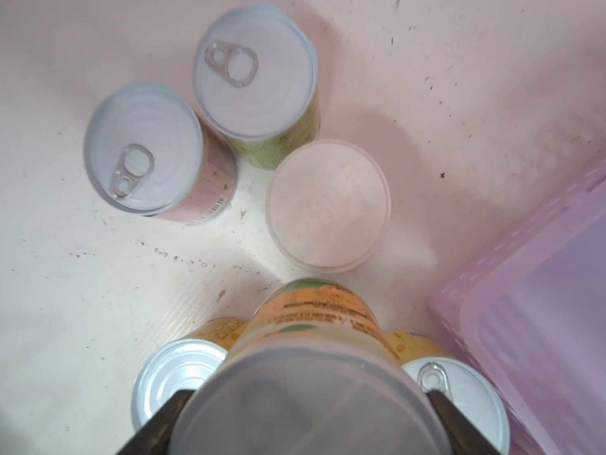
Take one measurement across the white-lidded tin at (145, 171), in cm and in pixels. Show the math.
True size ≈ 7.2 cm
Edges: (111, 204), (199, 121)
Size in the image = √((199 − 111)² + (204 − 121)²) = 121 px
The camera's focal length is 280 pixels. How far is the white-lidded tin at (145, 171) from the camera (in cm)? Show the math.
Depth = focal length × true size ÷ size in the image = 280 × 7.2 ÷ 121 = 16.7 cm
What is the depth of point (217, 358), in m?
0.164
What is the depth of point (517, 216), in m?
0.211
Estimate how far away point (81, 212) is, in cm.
23.5
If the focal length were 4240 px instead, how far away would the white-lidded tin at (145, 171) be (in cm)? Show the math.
Depth = focal length × true size ÷ size in the image = 4240 × 7.2 ÷ 121 = 252.3 cm
